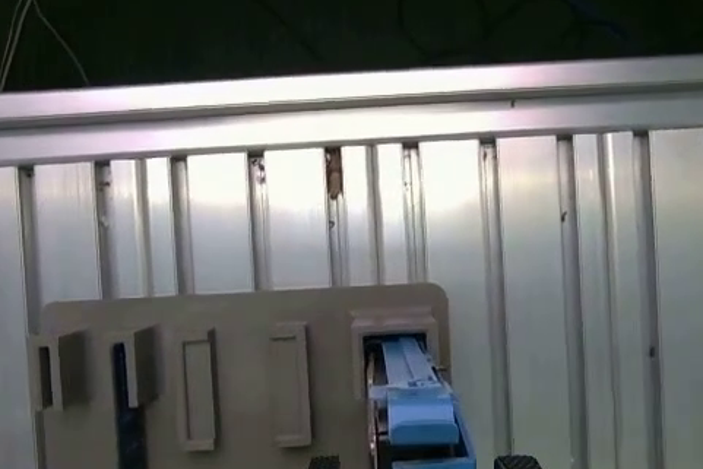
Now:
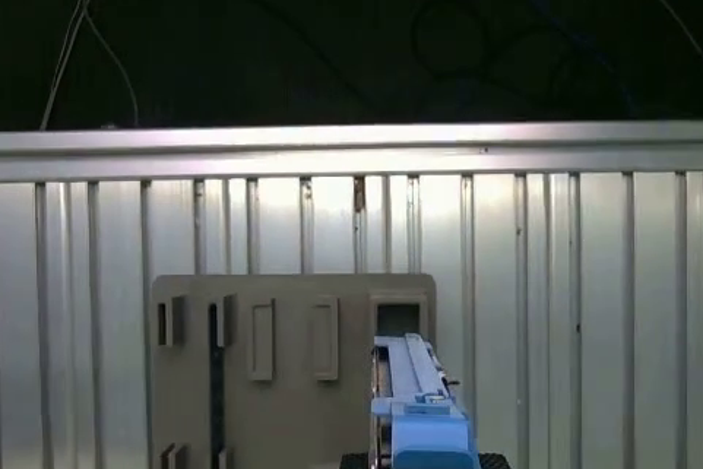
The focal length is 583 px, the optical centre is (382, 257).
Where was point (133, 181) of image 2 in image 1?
[8, 168]
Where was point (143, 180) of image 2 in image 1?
[23, 166]
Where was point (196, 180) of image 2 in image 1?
[98, 163]
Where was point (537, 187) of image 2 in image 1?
[588, 153]
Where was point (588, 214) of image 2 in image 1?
[662, 187]
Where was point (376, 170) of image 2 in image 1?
[357, 137]
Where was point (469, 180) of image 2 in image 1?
[491, 147]
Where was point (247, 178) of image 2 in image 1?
[172, 157]
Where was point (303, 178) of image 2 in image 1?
[252, 154]
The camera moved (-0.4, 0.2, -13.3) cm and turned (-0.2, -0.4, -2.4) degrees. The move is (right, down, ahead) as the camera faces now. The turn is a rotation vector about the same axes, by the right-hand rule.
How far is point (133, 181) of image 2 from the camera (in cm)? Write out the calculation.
Same point in image 1: (8, 168)
Lens distortion: small
Corrected for the turn = (8, 168) rotated by (0.2, 0.4, 2.4) degrees = (18, 151)
Disparity in x = 18 − 133 = -115 px
Pixels from centre = 18 − 382 = -364 px
Depth = (focal length × move right − pixels from centre × move ahead) ÷ disparity = (583 × (-0.4) − (-364) × (-13.3)) ÷ (-115) = (-233.2 − 4841.2) ÷ (-115) = -5074.4 ÷ (-115) = 44.1 cm
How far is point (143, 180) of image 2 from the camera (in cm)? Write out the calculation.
Same point in image 1: (23, 166)
Lens distortion: small
Corrected for the turn = (23, 166) rotated by (0.2, 0.4, 2.4) degrees = (33, 149)
Disparity in x = 33 − 143 = -110 px
Pixels from centre = 33 − 382 = -349 px
Depth = (focal length × move right − pixels from centre × move ahead) ÷ disparity = (583 × (-0.4) − (-349) × (-13.3)) ÷ (-110) = (-233.2 − 4641.7) ÷ (-110) = -4874.9 ÷ (-110) = 44.3 cm
